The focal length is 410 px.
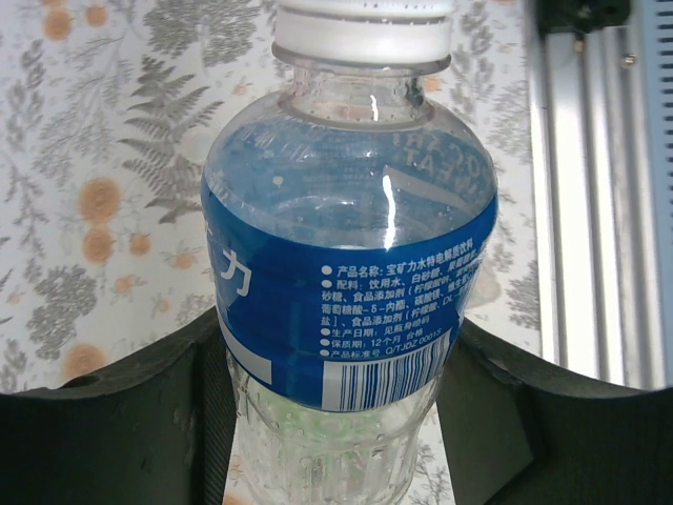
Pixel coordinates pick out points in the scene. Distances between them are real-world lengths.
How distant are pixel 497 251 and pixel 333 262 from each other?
0.29 m

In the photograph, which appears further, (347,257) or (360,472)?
(360,472)

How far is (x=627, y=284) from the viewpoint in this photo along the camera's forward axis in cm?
31.5

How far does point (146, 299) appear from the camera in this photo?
0.35 m

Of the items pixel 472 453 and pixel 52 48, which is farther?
pixel 52 48

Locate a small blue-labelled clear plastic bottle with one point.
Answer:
(347, 284)

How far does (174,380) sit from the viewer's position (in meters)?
0.09

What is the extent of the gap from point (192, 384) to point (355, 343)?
4.4 cm

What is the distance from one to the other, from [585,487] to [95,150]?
420 millimetres

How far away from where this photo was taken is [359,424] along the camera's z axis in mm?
91

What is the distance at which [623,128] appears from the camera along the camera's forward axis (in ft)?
1.07

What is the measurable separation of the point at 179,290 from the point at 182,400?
278mm

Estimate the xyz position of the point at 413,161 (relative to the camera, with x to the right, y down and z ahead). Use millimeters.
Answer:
(14, -16, 73)

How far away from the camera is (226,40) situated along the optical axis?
36.6 cm

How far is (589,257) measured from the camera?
0.32m

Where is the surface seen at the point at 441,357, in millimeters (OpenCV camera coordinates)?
(24, 23, 90)

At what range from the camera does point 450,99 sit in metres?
0.34

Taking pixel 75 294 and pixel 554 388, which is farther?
pixel 75 294
